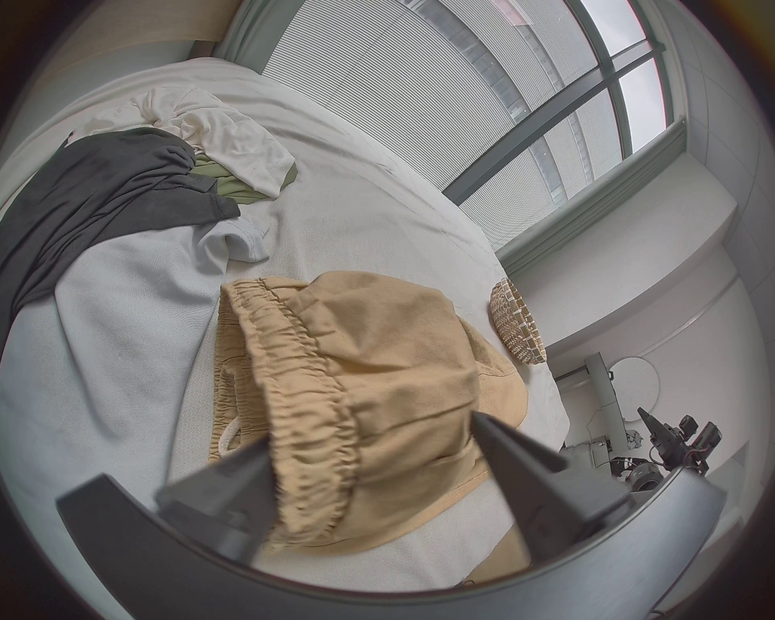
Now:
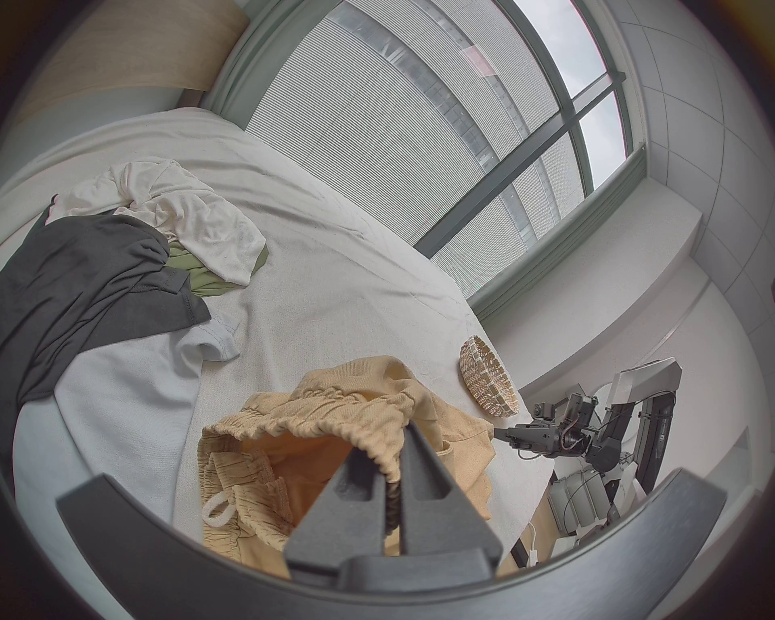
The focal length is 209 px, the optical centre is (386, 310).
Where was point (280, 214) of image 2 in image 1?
[307, 141]
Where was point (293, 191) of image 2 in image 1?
[318, 124]
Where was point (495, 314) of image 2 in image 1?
[521, 271]
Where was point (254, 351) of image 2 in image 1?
[285, 255]
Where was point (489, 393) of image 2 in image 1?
[520, 335]
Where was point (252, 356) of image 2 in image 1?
[283, 260]
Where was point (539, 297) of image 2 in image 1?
[569, 257]
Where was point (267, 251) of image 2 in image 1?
[296, 169]
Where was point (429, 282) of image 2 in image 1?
[458, 226]
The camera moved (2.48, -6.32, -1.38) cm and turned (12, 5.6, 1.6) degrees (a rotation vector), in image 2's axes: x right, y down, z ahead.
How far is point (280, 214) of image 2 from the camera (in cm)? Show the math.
Match in image 1: (307, 141)
Lens distortion: too large to triangulate
Depth by eye ≈ 45.0 cm
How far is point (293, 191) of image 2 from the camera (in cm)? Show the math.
Match in image 1: (318, 124)
Lens distortion: too large to triangulate
Depth by eye ≈ 59.6 cm
